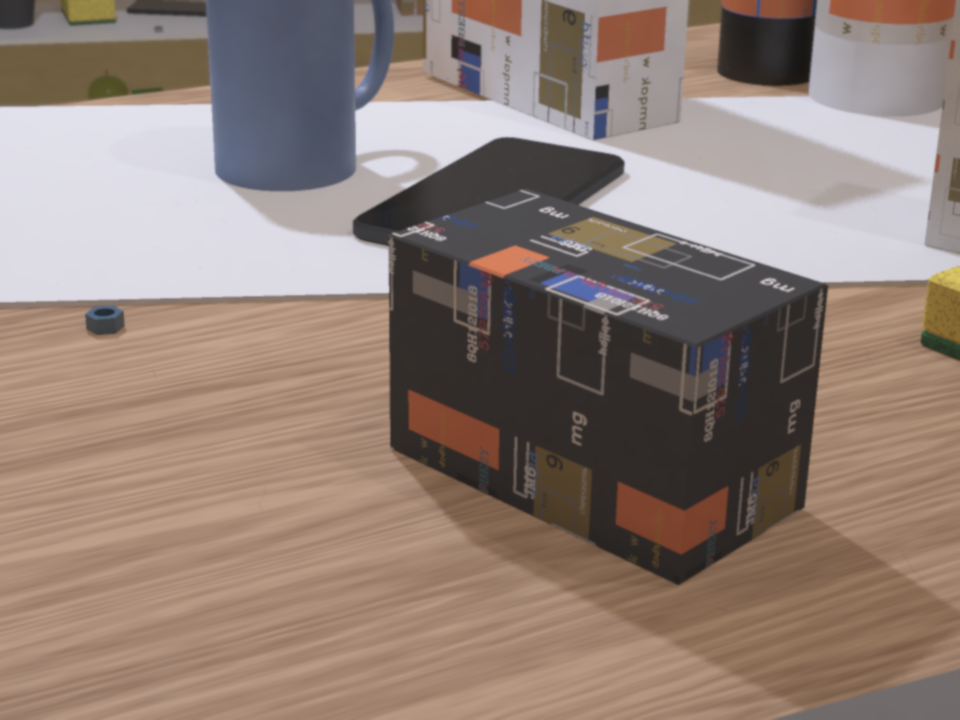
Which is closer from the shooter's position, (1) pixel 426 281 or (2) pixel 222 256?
(1) pixel 426 281

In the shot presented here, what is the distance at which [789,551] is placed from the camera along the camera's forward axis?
527 mm

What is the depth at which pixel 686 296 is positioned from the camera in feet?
1.664

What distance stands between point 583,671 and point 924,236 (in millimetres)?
378

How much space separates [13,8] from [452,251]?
2.259 meters

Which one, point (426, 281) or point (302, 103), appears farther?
point (302, 103)

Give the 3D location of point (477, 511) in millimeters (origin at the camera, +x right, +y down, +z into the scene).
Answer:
(-1, 48, 547)

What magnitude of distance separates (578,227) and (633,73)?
0.357 m

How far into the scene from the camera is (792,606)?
0.499 m

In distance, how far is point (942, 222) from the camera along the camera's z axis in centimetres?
75.4

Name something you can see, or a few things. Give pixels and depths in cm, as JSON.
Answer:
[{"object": "nut", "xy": [104, 320], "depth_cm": 66.5}]

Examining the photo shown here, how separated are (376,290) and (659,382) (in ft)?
0.786

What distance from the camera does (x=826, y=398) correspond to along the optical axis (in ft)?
2.053

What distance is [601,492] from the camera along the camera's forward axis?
51.8cm

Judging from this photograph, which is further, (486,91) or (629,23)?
(486,91)

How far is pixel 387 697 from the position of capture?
456 mm

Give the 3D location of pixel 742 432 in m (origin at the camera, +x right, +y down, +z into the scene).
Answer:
(0.077, 0.021, 0.507)

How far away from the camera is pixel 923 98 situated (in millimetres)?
947
